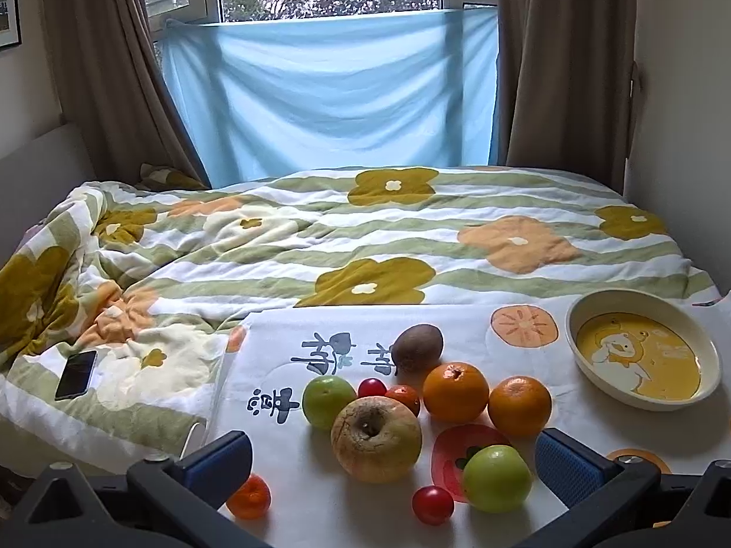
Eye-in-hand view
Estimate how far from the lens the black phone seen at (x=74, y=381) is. The depth is 0.702 m.
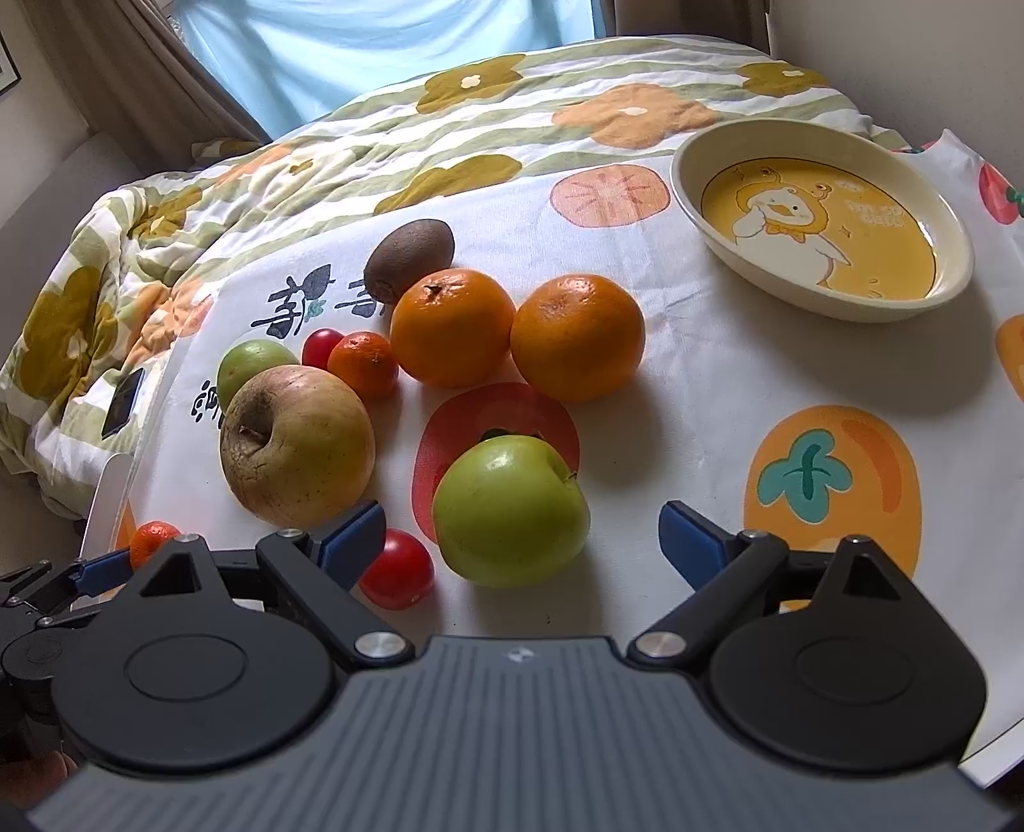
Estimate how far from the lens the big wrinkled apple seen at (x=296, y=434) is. The depth is 0.168 m.
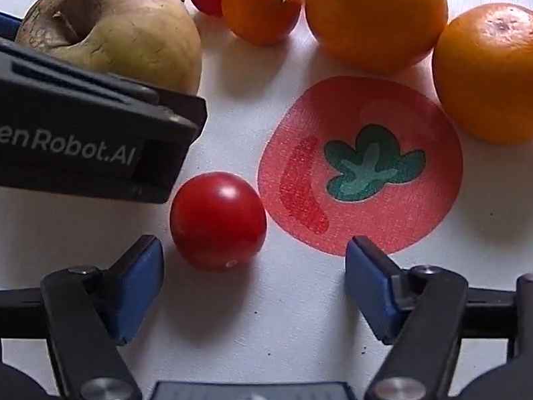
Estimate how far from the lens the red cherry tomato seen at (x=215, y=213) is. The depth is 0.148 m.
